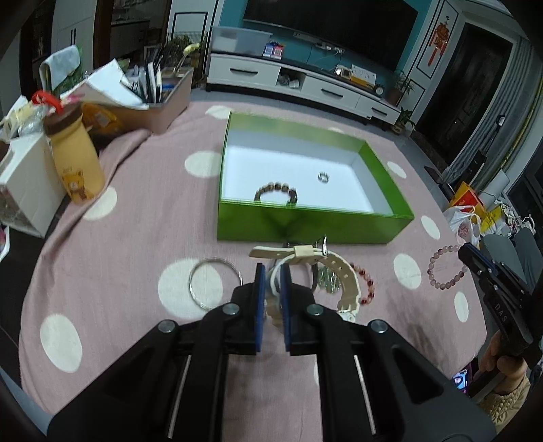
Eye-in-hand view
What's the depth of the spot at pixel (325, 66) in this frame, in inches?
67 inches
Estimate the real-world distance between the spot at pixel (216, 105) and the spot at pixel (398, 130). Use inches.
100 inches
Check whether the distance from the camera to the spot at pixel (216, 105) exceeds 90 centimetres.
Nope
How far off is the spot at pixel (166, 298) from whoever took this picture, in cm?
19 centimetres
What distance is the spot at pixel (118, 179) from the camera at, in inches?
10 inches
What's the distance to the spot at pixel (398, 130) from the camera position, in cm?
213 centimetres
